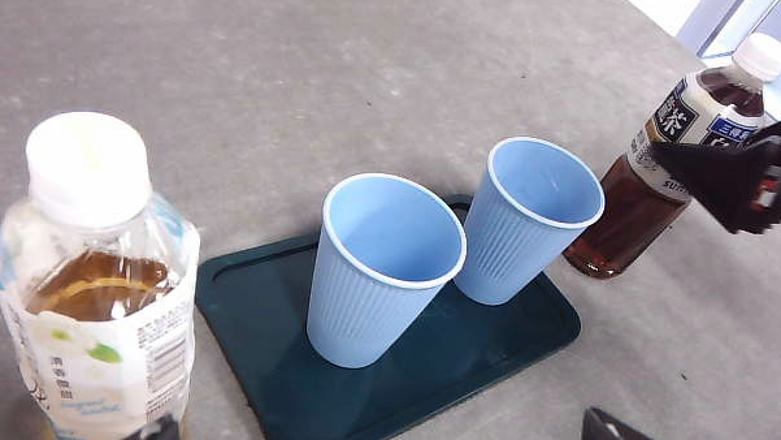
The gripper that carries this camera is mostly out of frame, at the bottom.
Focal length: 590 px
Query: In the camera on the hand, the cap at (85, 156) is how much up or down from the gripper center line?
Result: up 2 inches
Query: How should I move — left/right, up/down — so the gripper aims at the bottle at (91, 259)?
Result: left 3 inches / up 1 inch
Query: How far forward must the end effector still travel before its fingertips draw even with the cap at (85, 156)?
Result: ~2 inches
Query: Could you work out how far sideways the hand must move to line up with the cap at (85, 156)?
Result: left 3 inches
